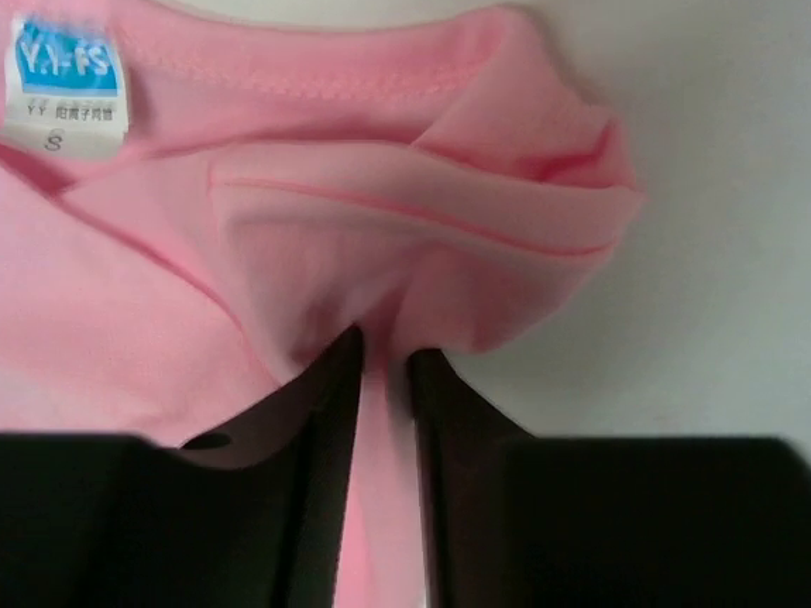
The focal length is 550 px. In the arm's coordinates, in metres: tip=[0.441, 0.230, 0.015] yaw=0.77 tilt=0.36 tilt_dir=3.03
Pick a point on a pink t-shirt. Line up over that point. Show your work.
Pink t-shirt: pixel (408, 184)
Spot straight below the gripper: (387, 339)
Error right in the image ≈ 0.008 m
Error up in the image ≈ 0.051 m
Image right, in the arm's axes = (cos(yaw), sin(yaw)) = (cos(0.77), sin(0.77)) = (0.718, 0.696)
Image up, in the arm's axes = (-sin(yaw), cos(yaw)) = (-0.696, 0.718)
Move = error right × image right + error up × image up = 0.008 × (0.718, 0.696) + 0.051 × (-0.696, 0.718) = (-0.030, 0.042) m
Target = tip + move = (0.441, 0.230) + (-0.030, 0.042) = (0.411, 0.272) m
Distance to move = √((-0.030)² + 0.042²) = 0.052 m
Already lined up (within 0.02 m)? 0.052 ≥ 0.02, so no
